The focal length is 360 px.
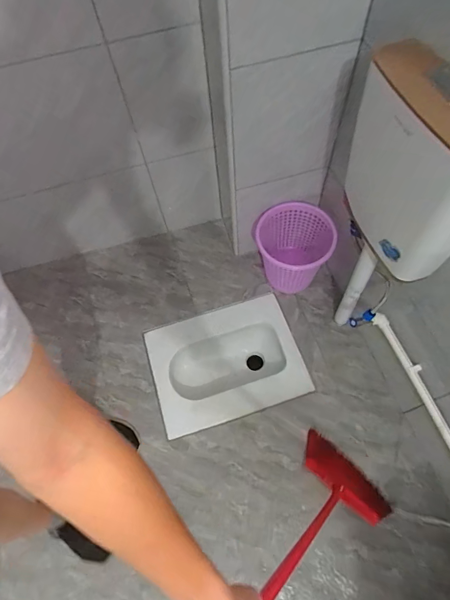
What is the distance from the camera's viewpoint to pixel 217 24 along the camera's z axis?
876 mm

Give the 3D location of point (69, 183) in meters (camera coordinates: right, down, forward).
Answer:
(-0.569, -0.425, 1.334)

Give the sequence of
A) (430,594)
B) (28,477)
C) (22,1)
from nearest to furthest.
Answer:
(28,477), (22,1), (430,594)

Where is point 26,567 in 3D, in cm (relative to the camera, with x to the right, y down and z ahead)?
(-59.5, 80.1, 109.3)

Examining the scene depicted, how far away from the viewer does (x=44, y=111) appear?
1.161m

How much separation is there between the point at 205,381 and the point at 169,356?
0.675 feet

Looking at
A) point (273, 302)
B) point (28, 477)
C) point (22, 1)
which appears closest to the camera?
point (28, 477)

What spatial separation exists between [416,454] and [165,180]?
1.298 meters

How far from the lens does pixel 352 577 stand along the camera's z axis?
1.058 meters

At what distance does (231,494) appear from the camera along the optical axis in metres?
1.174

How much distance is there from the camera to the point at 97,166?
129.9 centimetres

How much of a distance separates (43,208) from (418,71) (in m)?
1.264

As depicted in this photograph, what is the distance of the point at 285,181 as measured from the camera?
1258 mm

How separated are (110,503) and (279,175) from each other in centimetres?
113.9

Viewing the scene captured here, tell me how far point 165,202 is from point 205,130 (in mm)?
392

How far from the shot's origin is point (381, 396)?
4.109 ft

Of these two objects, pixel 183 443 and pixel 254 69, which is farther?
pixel 183 443

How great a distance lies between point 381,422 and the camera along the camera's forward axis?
1216 millimetres

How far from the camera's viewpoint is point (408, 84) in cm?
67.7

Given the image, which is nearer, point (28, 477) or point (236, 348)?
point (28, 477)

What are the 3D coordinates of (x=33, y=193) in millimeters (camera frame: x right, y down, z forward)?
(-701, -392, 1336)

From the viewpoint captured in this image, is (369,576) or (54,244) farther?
(54,244)

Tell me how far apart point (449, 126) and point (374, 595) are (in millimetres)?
1215
